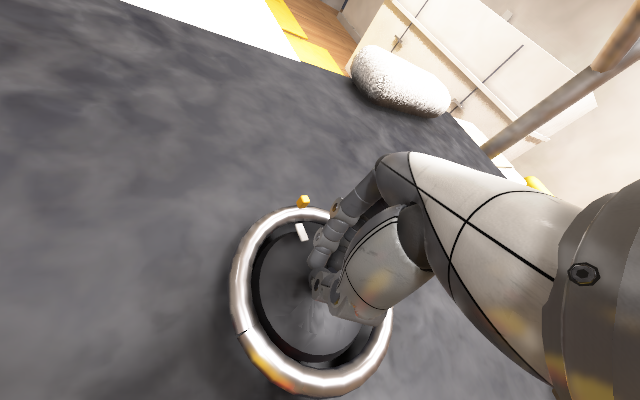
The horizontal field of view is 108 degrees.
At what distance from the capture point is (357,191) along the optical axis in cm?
15.1

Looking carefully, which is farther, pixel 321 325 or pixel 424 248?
pixel 321 325

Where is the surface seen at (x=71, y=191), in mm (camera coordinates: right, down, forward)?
(-172, -6, 162)

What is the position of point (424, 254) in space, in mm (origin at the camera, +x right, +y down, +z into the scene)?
(35, 18, 79)

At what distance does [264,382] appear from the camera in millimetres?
156

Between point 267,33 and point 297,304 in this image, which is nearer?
point 297,304

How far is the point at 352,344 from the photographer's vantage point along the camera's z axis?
0.200m

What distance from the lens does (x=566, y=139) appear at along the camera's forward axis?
7.270 ft

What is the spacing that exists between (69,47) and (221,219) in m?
0.227

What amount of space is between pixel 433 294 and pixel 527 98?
2.053m

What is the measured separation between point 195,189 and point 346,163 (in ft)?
0.695

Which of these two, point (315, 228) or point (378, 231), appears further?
point (315, 228)

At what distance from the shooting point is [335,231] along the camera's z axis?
0.171 metres

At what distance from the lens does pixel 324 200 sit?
11.11 inches

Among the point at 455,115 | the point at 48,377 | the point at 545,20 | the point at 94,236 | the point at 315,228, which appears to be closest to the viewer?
the point at 48,377

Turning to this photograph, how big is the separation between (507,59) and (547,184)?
1.412m

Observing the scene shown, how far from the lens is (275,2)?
289.3 cm

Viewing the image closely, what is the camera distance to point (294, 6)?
11.202 feet

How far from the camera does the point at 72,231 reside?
150mm

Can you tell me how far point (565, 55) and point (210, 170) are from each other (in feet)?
11.008

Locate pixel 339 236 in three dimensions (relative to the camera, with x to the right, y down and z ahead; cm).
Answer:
(1.4, 2.7, 17.3)

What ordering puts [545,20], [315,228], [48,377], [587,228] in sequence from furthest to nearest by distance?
[545,20] > [315,228] > [48,377] > [587,228]

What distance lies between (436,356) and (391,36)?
292.6 centimetres
